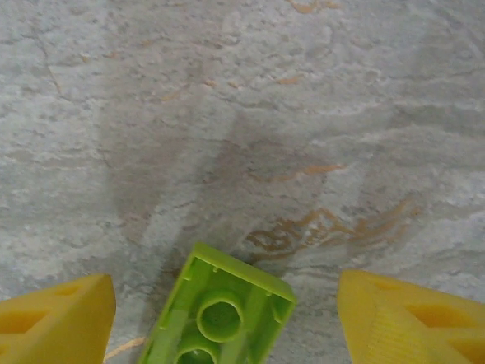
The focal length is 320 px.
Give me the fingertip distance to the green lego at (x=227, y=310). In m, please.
0.006 m.

